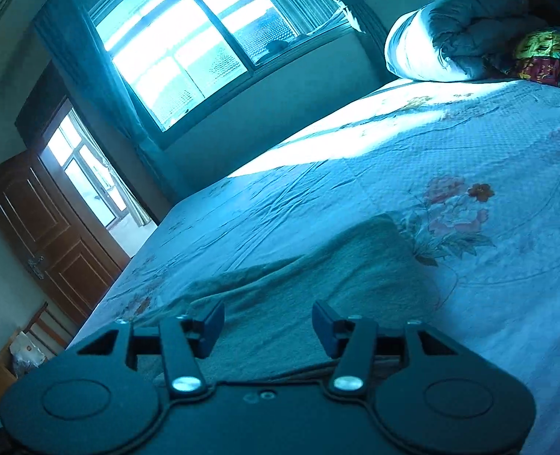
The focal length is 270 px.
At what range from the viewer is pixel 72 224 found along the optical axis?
1928mm

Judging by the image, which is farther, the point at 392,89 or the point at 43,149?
the point at 43,149

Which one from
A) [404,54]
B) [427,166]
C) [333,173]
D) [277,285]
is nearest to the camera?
[277,285]

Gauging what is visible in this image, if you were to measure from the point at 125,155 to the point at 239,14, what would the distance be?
168.5cm

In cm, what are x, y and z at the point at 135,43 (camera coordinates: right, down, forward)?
(-106.7, -142.0, 150.9)

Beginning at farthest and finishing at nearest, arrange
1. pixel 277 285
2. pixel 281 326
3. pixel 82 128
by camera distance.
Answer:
1. pixel 82 128
2. pixel 277 285
3. pixel 281 326

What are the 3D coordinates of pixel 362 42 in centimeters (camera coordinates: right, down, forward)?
(52.7, -117.9, 138.5)

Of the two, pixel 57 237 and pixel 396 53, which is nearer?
pixel 396 53

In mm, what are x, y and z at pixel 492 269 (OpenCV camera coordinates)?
(166, 30, 162)

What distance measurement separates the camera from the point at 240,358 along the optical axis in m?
0.236

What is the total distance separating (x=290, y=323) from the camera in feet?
0.799

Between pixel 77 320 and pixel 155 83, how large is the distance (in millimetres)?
1955

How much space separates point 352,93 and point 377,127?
1.153 meters

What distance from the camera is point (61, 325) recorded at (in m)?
1.511

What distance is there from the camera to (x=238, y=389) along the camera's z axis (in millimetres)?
54

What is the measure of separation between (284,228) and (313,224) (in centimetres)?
5.9

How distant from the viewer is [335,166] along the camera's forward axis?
1.769ft

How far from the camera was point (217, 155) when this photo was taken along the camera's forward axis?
68.49 inches

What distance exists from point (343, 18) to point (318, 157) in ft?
5.108

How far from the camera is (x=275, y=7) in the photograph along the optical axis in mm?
1991

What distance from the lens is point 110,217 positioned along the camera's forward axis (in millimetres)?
3711

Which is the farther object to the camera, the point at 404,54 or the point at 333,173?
the point at 404,54

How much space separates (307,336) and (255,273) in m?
0.136
